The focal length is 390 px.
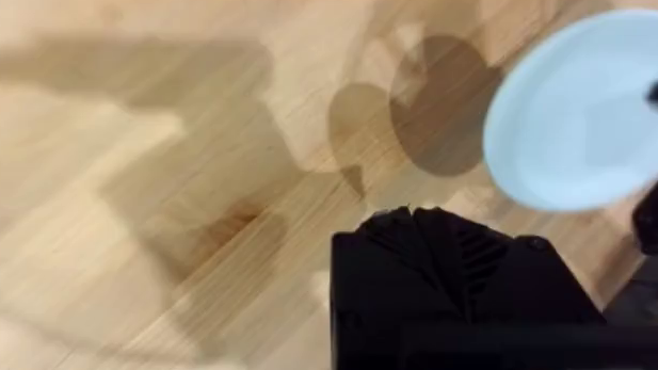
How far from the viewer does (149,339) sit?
0.261 metres

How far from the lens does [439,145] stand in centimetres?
32.9

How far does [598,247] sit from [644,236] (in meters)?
0.066

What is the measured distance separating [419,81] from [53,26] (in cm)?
24.3

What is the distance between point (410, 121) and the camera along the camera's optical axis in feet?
1.026

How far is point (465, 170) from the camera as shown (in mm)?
344

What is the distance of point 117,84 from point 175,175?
0.062 metres

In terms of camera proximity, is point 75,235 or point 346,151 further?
point 346,151

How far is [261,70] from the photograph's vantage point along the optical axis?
0.258 meters

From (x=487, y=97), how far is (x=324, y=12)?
16.5 centimetres

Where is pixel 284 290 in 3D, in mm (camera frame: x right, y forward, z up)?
(-34, 293, -80)

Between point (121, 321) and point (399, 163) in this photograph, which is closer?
point (121, 321)

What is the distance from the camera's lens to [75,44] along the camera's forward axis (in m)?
0.213

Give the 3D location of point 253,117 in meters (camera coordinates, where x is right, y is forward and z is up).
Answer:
(-0.051, 0.261, 0.045)

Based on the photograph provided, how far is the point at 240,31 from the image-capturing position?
0.813ft

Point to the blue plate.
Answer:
(581, 110)

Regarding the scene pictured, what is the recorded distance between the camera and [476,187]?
0.352 metres

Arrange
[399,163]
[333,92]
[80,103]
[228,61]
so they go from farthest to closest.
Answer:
1. [399,163]
2. [333,92]
3. [228,61]
4. [80,103]
